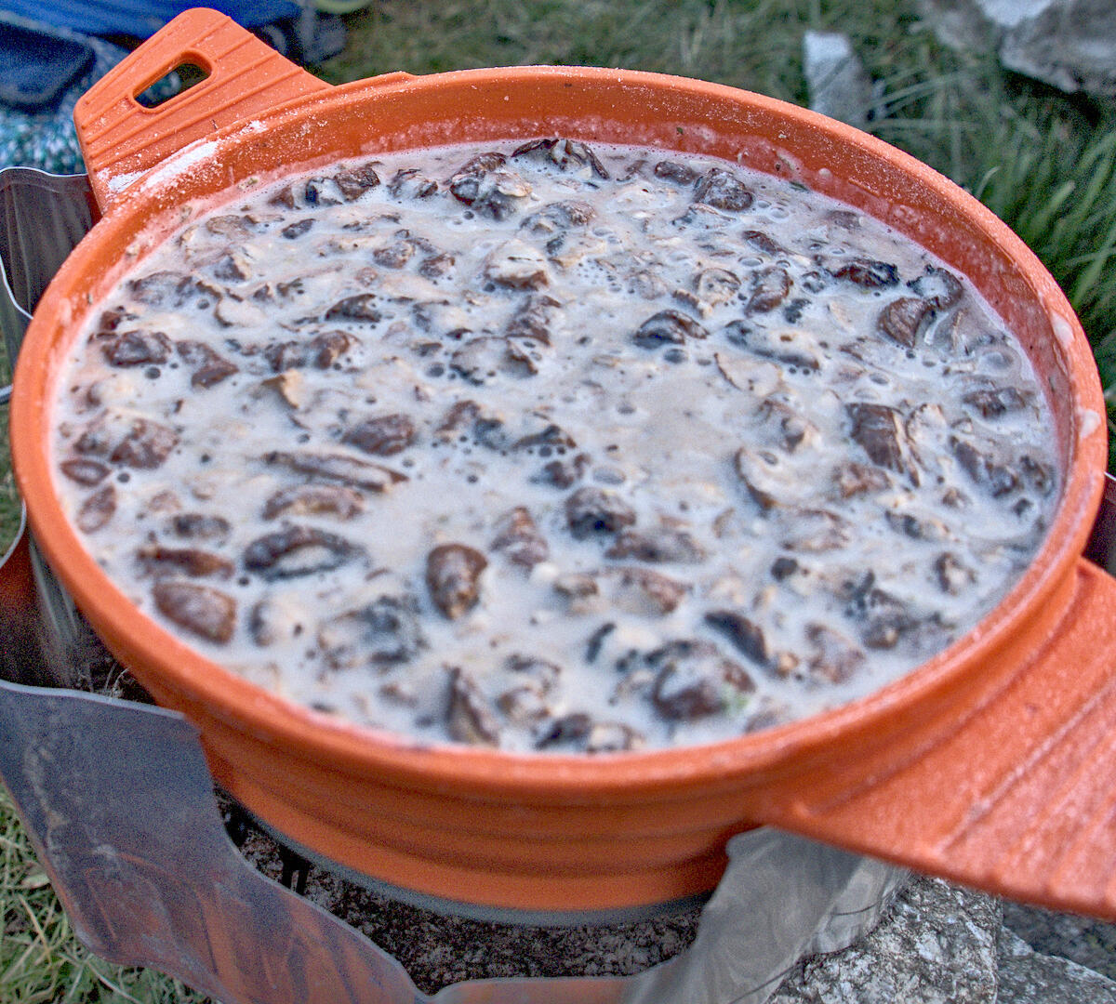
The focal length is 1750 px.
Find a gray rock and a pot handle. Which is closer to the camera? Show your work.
Gray rock: at (836, 78), depth ≈ 66.9 cm
Pot handle: at (192, 108), depth ≈ 39.7 cm
Depths: 39.7 < 66.9
Closer to the camera: pot handle
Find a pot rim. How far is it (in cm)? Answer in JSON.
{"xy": [480, 760], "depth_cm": 27.2}
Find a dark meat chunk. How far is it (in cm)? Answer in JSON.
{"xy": [337, 468], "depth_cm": 32.5}
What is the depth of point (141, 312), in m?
0.362
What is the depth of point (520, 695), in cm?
29.2
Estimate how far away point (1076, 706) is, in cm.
30.6
